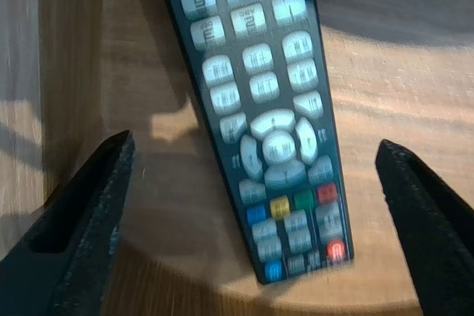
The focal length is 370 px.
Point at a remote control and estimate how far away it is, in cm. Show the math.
Location: (262, 91)
Edges: (204, 118), (328, 83)
Span in the image = sqrt((328 - 204)^2 + (118 - 83)^2) = 129 px
True span ≈ 5.0 cm
Depth = focal length * true span / span in the image = 370 * 5.0 / 129 = 14.3 cm
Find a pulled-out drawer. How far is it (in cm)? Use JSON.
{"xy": [432, 119], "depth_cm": 16.9}
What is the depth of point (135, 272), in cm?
16.8
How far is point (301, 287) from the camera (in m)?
0.198
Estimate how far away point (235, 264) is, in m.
0.190
